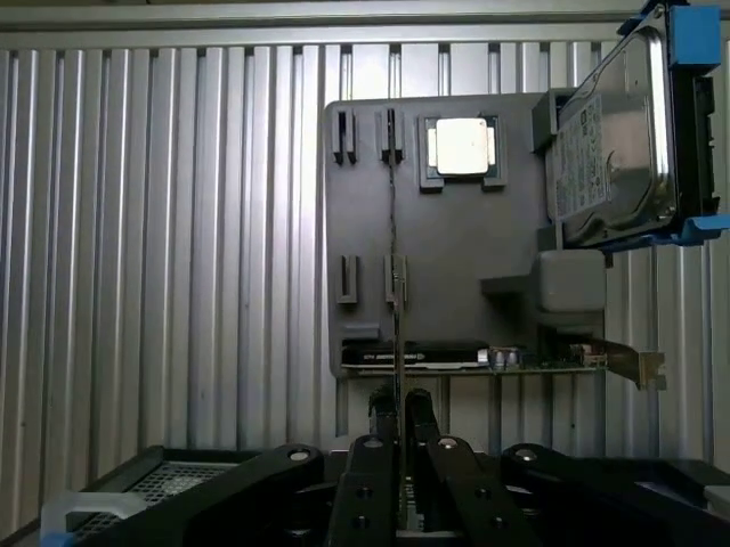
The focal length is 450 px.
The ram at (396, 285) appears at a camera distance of 0.31 meters.
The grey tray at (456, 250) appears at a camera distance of 0.34 meters.
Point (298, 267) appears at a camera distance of 0.35 meters.
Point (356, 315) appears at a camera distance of 0.34 meters.
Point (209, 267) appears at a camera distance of 0.35 meters.
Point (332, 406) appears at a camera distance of 0.35 meters.
